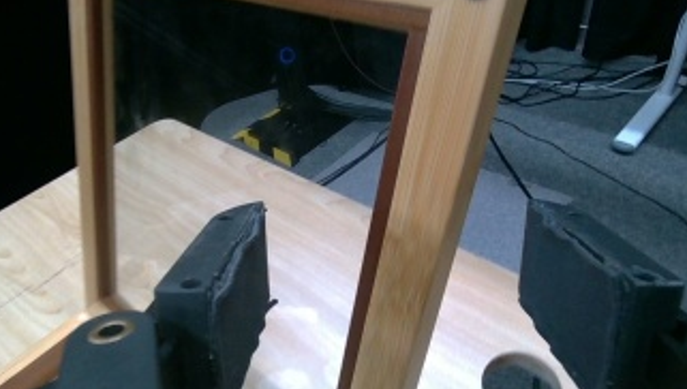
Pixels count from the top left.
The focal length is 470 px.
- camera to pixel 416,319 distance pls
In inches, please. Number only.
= 5
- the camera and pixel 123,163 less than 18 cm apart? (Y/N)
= N
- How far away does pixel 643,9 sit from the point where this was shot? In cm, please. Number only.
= 165
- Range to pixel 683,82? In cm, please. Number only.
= 157
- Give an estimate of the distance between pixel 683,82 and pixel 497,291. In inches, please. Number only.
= 66
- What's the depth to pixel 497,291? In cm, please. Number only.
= 35
